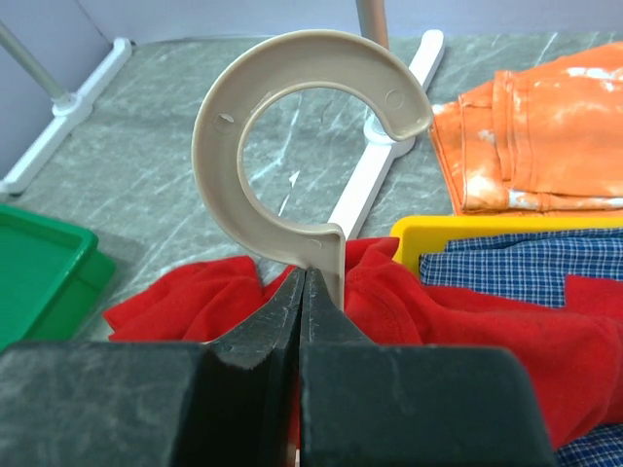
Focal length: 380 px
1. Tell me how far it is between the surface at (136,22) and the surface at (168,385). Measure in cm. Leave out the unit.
90.3
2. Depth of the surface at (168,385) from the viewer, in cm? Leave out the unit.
3.2
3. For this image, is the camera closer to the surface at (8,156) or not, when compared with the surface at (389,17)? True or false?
false
